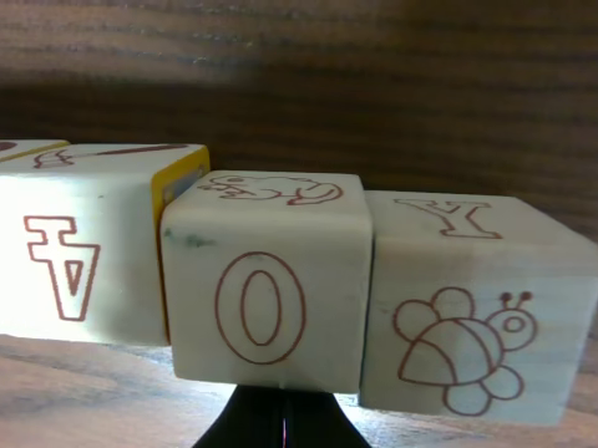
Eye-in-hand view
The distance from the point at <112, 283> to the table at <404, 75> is 0.06 meters.
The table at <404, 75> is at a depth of 0.08 meters.
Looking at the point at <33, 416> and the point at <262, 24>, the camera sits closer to the point at <262, 24>.
